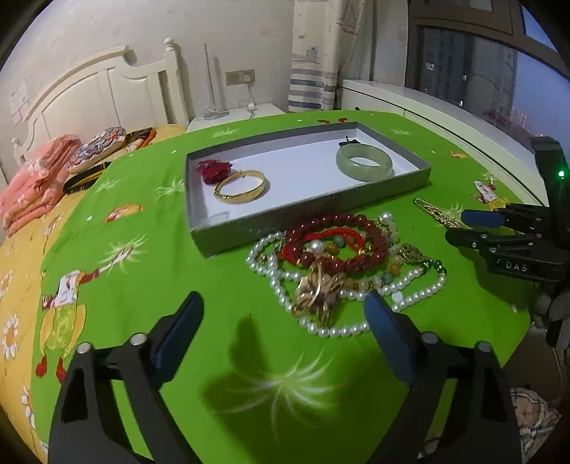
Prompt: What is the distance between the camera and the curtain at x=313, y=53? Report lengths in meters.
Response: 0.80 meters.

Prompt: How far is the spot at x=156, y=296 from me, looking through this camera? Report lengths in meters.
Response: 0.16 meters.

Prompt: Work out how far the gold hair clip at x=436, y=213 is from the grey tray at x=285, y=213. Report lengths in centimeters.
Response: 18 centimeters.

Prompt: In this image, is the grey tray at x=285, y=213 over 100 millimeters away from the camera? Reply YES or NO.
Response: YES.

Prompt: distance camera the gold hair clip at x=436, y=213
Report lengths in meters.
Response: 0.21 meters.

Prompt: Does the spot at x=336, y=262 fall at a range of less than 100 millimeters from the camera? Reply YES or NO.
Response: NO.

